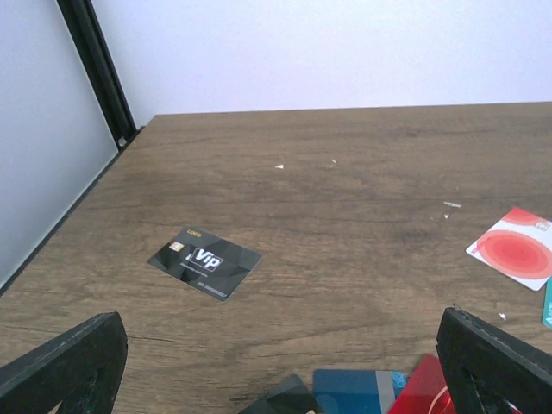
Q: Estimate the camera's range to the surface at (169,314).
A: Roughly 9.7 inches
Q: Note to self: check how much farther the surface at (96,70) is from the camera than the surface at (223,341).
A: Roughly 9.7 inches
Q: By what amount is the surface at (295,62) deeper than the surface at (457,188)?
A: Roughly 5.6 inches
Q: Report the depth value at the surface at (105,58).
A: Roughly 18.8 inches
